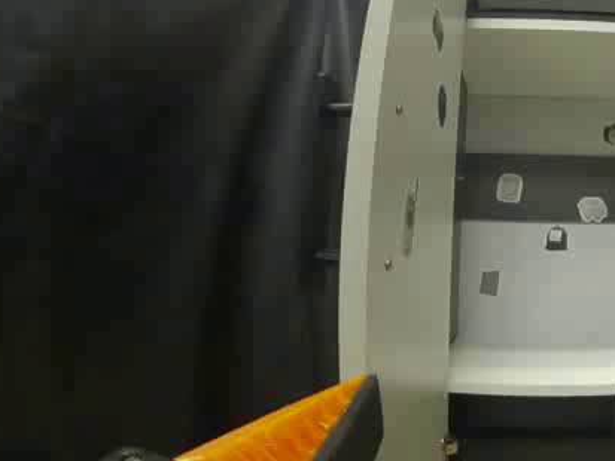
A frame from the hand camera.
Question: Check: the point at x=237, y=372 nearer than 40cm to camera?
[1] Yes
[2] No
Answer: [2] No

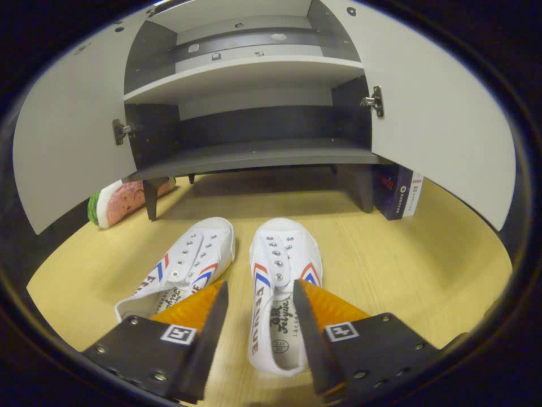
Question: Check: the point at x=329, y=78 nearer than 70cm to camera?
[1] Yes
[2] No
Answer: [1] Yes

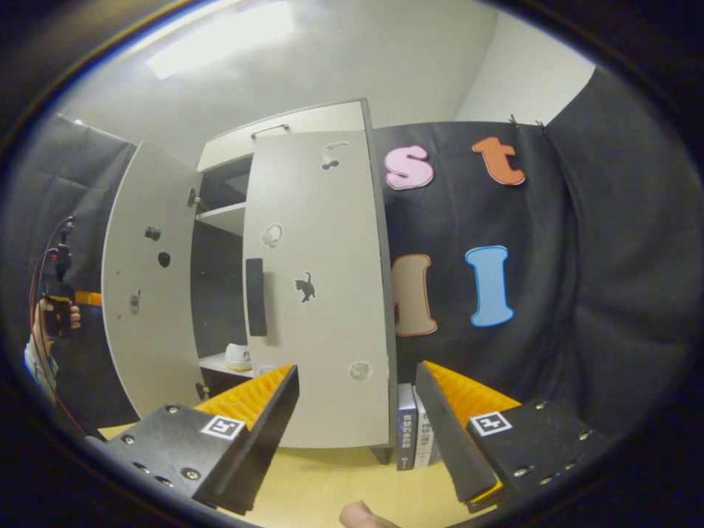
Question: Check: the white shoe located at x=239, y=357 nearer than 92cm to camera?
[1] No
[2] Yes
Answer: [2] Yes

